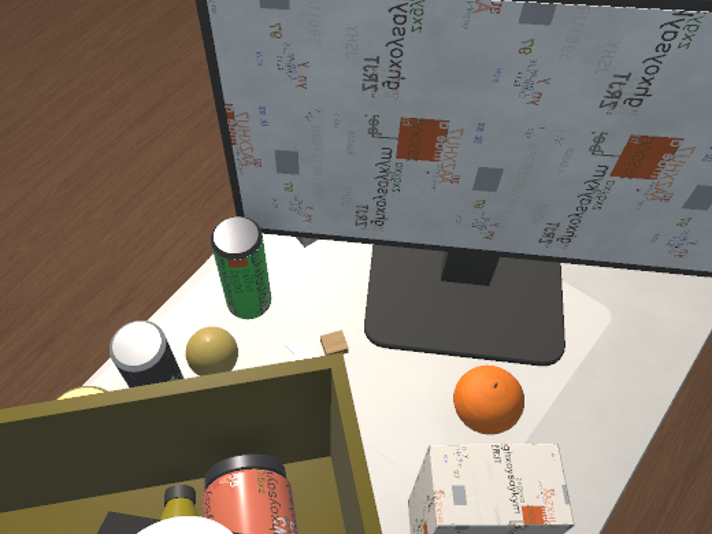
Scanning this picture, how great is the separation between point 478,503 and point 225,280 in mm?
347

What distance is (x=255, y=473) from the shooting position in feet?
1.915

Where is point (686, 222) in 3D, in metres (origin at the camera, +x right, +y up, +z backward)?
(0.303, 0.040, -0.673)

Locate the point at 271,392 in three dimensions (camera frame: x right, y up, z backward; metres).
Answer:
(-0.067, -0.099, -0.542)

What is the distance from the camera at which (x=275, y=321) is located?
794 millimetres

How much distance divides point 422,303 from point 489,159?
22.6 cm

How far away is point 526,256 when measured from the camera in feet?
2.441

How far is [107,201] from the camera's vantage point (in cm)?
199.8

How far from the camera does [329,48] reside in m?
0.538

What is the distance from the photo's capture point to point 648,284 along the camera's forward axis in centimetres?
83.8

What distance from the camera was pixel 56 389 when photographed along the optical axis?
1676 mm

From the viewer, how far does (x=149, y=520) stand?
0.560m

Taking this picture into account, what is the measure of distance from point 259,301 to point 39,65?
6.437ft

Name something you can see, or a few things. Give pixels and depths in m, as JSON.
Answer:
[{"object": "ball", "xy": [211, 351], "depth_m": 0.710}, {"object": "can", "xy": [144, 355], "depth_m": 0.619}, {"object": "block", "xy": [334, 342], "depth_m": 0.768}, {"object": "box", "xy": [488, 504], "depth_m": 0.520}]
